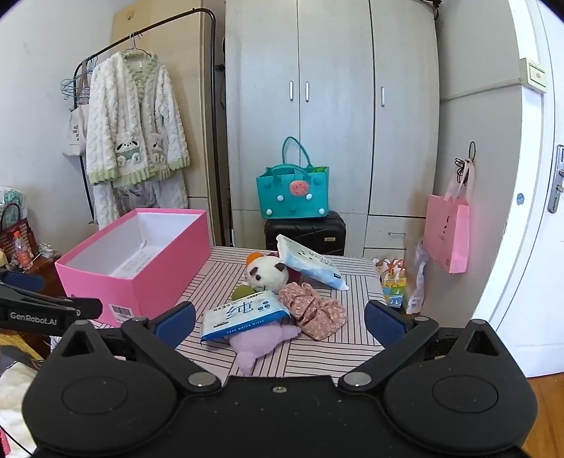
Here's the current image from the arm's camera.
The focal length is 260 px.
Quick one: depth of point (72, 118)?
About 103.2 centimeters.

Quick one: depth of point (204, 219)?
About 55.4 centimeters.

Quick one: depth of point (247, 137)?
About 117.9 centimeters.

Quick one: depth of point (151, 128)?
About 106.1 centimeters.

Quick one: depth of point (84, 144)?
About 106.3 centimeters.

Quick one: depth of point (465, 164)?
About 77.3 centimeters.

